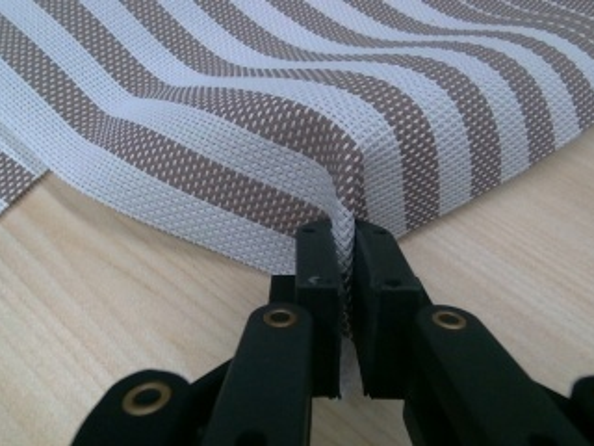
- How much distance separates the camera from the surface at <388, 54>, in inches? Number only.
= 5.1
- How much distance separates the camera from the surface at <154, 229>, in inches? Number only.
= 4.4
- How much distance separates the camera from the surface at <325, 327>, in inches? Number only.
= 2.8
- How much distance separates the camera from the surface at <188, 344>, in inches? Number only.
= 4.4
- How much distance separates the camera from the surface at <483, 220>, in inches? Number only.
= 5.1
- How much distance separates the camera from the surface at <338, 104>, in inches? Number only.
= 3.8
